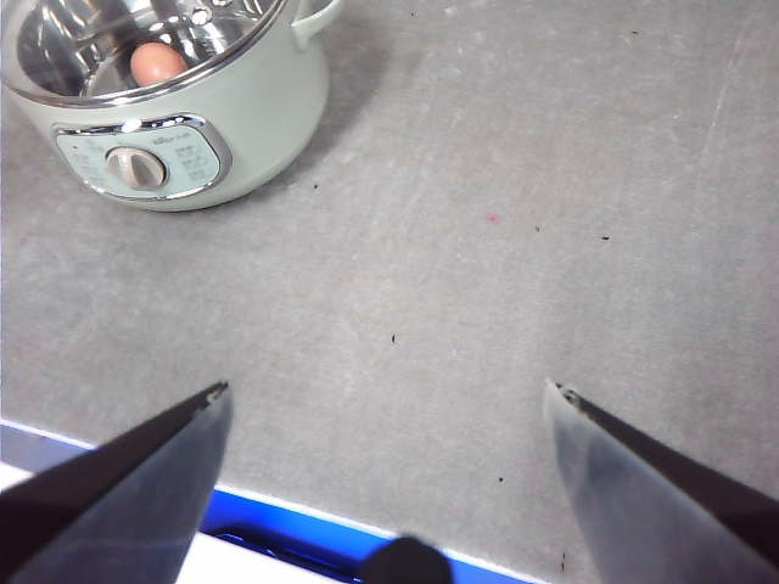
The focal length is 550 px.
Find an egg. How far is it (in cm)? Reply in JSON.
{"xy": [158, 60], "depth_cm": 45.2}
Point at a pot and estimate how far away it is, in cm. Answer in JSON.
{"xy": [164, 110], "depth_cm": 36.7}
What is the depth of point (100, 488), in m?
0.080
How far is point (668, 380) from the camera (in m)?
0.375
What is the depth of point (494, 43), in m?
0.544
